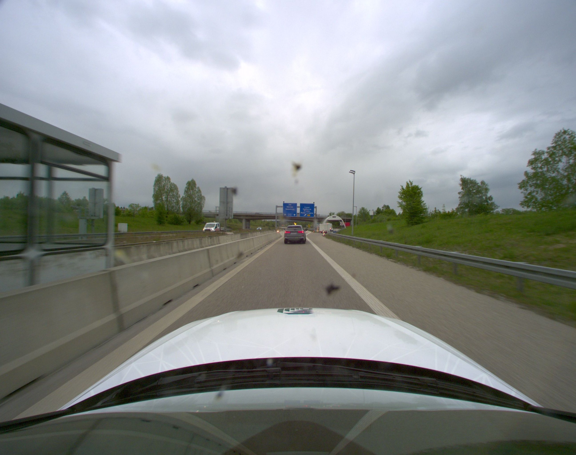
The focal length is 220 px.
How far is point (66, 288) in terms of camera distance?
255 cm

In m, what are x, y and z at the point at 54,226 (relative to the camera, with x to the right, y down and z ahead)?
(-4.21, 0.01, 3.82)

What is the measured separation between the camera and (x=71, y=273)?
10.1ft

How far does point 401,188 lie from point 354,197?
7099 millimetres

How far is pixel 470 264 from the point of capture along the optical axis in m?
5.79

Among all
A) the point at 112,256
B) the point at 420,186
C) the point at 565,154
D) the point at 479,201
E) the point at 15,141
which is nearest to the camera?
the point at 15,141

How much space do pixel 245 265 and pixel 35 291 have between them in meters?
6.69

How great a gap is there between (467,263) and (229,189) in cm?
2099

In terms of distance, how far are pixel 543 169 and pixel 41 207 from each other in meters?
34.1

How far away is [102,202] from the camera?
23.8 metres

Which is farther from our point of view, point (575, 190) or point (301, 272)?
point (575, 190)

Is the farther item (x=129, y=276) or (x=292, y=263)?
(x=292, y=263)

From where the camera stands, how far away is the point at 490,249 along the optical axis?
10.2 metres

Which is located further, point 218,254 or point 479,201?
point 479,201

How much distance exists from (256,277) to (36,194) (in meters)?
4.89

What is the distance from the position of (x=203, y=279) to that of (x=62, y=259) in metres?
3.36

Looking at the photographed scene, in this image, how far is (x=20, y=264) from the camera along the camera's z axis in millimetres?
2501

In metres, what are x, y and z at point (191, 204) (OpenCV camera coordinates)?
(-30.82, -6.56, 65.97)

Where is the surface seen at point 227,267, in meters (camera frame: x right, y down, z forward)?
(-2.43, 1.55, 8.16)

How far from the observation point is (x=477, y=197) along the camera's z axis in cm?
4513

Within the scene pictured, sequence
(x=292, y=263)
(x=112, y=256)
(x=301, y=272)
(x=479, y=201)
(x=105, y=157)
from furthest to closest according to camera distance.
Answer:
(x=479, y=201)
(x=292, y=263)
(x=301, y=272)
(x=112, y=256)
(x=105, y=157)

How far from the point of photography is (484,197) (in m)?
46.3

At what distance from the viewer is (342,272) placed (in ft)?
23.8
